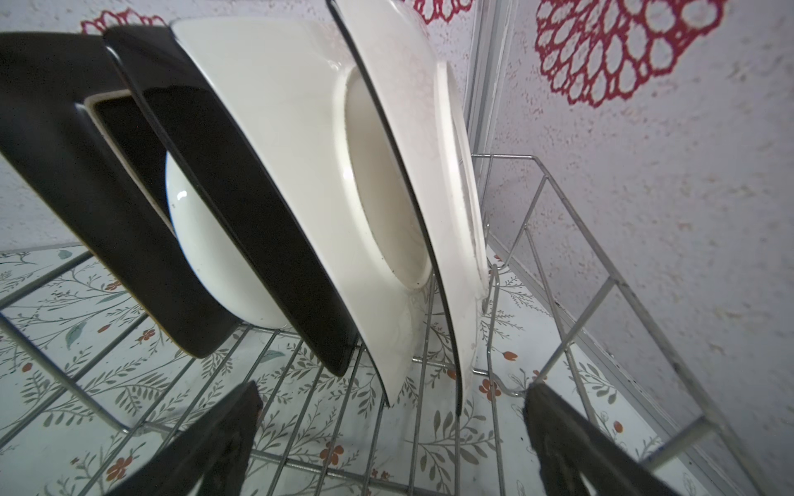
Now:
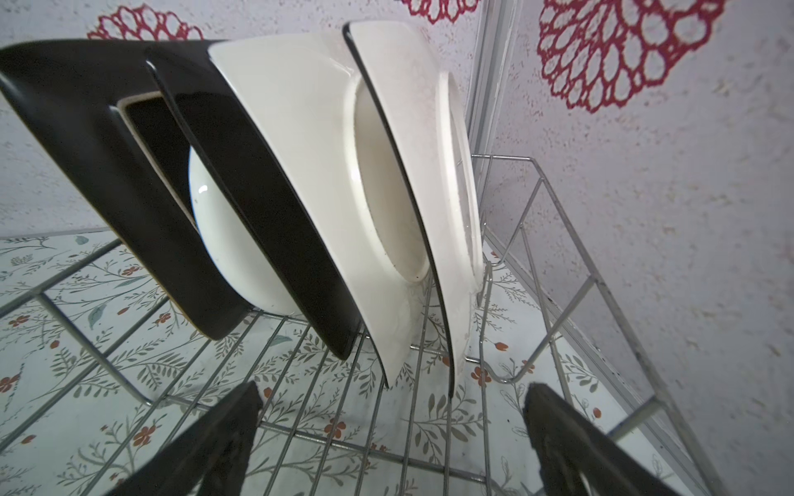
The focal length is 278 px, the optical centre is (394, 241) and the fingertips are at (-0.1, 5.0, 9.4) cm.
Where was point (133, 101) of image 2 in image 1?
[103, 99]
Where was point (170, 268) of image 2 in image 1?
[147, 280]
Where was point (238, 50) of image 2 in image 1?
[207, 29]
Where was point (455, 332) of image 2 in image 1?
[461, 341]
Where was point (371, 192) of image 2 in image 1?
[366, 194]
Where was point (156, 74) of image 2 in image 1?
[118, 62]
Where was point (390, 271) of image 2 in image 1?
[388, 277]
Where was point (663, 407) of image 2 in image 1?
[715, 430]
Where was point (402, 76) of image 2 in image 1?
[400, 72]
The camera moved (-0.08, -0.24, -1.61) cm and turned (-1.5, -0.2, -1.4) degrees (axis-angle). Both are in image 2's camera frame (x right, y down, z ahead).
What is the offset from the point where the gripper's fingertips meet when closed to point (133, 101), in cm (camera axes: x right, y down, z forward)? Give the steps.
Match in image 1: (103, 99)
Lens distortion: small
Without the rotation = (103, 99) rotated by (1.5, 0.2, 1.4) degrees = (105, 83)
Shift in x = 105 − 133 = -28 px
Pixels from centre = 105 − 394 = -289 px
Depth = (focal length × move right − pixels from centre × move ahead) ÷ shift = (278 × (-0.08) − (-289) × (-1.61)) ÷ (-28) = (-22.24 − 465.29) ÷ (-28) = -487.53 ÷ (-28) = 17.4 cm
Right of the camera ≈ -16.4 cm
Down from the camera ≈ -8.2 cm
From the fingertips = (right, down, depth) − fingertips = (-16.4, -8.2, 17.4) − (-0.1, 5.0, 9.4) = (-16.3, -13.2, 8.0) cm
Between the fingers? no
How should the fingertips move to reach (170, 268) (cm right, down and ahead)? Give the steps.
Match in image 1: (147, 280)
Lens distortion: small
Without the rotation = (147, 280) rotated by (1.5, 0.2, 1.4) degrees = (149, 267)
Shift in x = 149 − 170 = -21 px
Pixels from centre = 149 − 394 = -245 px
Depth = (focal length × move right − pixels from centre × move ahead) ÷ shift = (278 × (-0.08) − (-245) × (-1.61)) ÷ (-21) = (-22.24 − 394.45) ÷ (-21) = -416.69 ÷ (-21) = 19.8 cm
Right of the camera = (x − centre x) × depth ÷ focal length = (170 − 394) × 19.8 ÷ 278 = -16.0 cm
Down from the camera = (y − centre y) × depth ÷ focal length = (268 − 241) × 19.8 ÷ 278 = 1.9 cm
From the fingertips = (right, down, depth) − fingertips = (-16.0, 1.9, 19.8) − (-0.1, 5.0, 9.4) = (-15.9, -3.1, 10.4) cm
Between the fingers? no
